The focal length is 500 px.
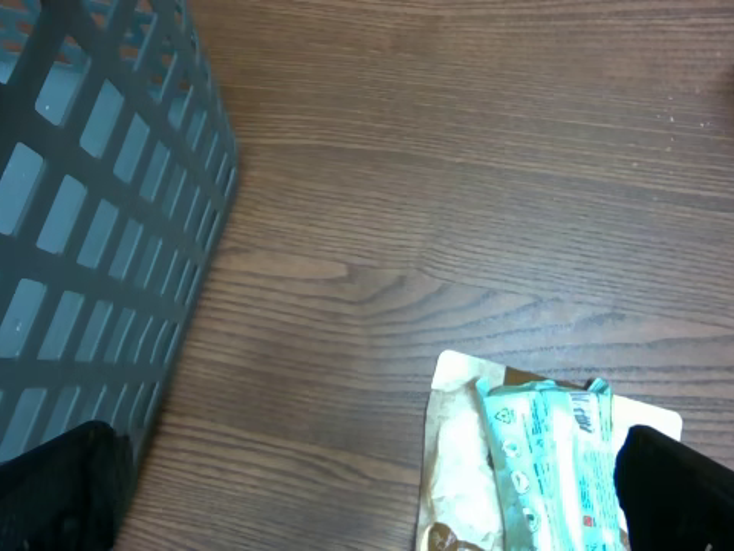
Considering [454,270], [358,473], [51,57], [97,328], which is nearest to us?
[51,57]

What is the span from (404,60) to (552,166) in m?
0.139

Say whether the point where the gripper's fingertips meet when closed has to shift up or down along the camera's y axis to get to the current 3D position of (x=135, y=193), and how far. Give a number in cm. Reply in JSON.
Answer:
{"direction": "up", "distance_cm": 7.2}

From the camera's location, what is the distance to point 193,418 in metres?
0.334

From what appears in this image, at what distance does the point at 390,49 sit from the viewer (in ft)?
1.268

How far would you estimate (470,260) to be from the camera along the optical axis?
0.346m

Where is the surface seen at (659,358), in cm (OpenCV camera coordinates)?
(19.1, 5.4, 32.4)

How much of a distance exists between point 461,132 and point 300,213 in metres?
0.132

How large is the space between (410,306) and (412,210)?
0.070 meters

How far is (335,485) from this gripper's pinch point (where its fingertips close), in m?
0.247

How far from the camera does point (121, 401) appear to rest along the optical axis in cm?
26.9

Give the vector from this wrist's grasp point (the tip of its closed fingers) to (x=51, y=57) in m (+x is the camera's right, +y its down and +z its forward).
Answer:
(-0.098, -0.103, 0.059)

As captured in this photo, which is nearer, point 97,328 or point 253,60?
point 97,328

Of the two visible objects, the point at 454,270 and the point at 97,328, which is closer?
the point at 97,328

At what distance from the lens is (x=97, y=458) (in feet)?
0.288

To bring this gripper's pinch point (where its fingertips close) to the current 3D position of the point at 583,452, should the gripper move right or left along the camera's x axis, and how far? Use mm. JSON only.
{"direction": "right", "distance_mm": 124}

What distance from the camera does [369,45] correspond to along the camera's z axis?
38.9 centimetres

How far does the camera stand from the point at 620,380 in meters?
0.322

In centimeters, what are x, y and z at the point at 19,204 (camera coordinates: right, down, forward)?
(-11.4, -2.3, 15.9)

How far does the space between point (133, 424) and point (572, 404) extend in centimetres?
26.0

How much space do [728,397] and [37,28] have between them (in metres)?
0.401

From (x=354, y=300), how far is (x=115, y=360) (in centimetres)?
15.4

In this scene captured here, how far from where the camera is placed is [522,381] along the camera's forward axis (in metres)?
0.321

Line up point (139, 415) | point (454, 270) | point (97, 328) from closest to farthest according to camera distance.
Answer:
1. point (97, 328)
2. point (139, 415)
3. point (454, 270)

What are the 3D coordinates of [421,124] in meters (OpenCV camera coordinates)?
(0.040, -0.112, 0.370)

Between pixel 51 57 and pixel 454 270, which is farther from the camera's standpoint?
pixel 454 270

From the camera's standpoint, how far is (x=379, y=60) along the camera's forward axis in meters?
0.385
